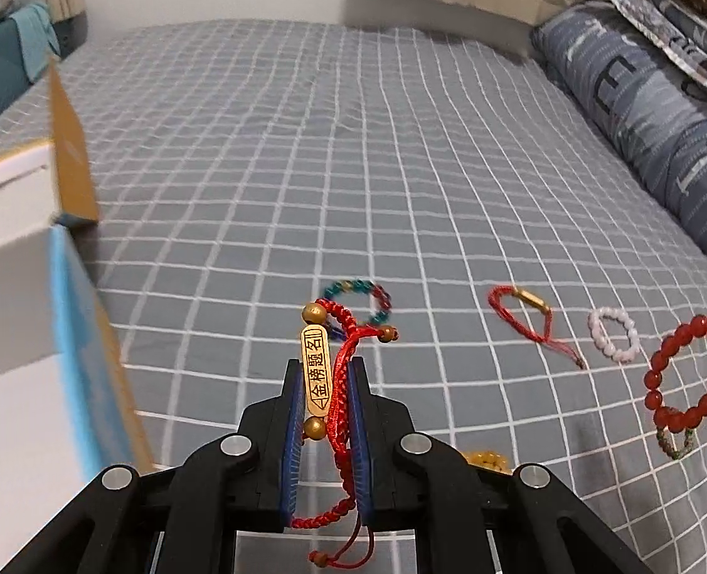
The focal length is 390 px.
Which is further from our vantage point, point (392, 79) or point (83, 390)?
point (392, 79)

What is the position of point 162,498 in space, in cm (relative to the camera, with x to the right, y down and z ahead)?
(-3.7, 4.2, 6.1)

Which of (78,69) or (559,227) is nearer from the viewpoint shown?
(559,227)

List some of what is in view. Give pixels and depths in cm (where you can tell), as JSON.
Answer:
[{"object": "yellow bead bracelet", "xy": [483, 459]}, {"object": "grey checked bedspread", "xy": [388, 151], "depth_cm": 54.3}, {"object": "gold plate", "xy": [315, 368], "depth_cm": 11.6}]

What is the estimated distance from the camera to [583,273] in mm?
400

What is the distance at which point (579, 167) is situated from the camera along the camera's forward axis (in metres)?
0.624

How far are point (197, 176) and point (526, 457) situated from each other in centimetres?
46.6

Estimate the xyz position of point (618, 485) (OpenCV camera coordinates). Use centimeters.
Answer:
(22.3, 16.4, 23.2)

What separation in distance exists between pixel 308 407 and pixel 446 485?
5.5 centimetres

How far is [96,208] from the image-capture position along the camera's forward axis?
36.5 centimetres

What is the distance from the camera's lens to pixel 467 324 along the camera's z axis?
0.327 meters

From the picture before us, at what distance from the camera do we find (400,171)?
19.93 inches

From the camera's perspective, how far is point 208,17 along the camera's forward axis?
873mm

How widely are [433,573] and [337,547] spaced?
0.637 feet

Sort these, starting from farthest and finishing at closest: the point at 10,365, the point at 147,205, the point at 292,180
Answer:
1. the point at 292,180
2. the point at 147,205
3. the point at 10,365

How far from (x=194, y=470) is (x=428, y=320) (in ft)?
0.916

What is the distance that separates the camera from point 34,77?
2.192ft

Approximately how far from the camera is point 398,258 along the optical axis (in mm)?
378
